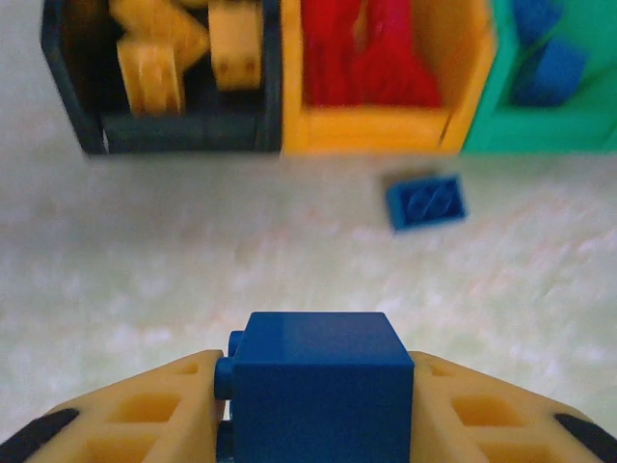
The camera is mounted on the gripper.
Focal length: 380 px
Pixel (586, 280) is 0 cm above the tabletop.
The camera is 26 cm above the tabletop.
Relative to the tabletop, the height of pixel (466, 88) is 6 cm.
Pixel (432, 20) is 3 cm above the tabletop.
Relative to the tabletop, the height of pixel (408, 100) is 3 cm.
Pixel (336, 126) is 4 cm above the tabletop.
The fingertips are 16 cm off the tabletop.
